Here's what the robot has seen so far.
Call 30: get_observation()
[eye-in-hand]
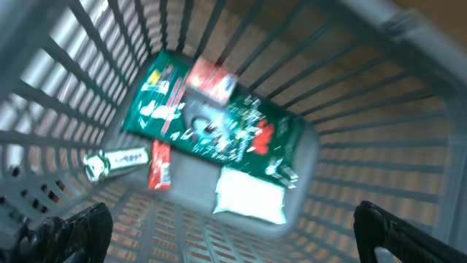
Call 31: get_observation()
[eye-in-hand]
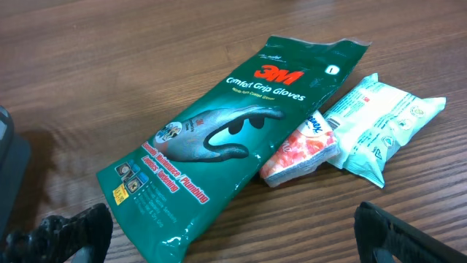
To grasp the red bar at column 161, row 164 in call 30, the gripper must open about three centimetres.
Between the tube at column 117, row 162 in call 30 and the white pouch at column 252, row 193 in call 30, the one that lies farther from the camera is the white pouch.
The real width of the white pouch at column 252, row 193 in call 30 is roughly six centimetres.
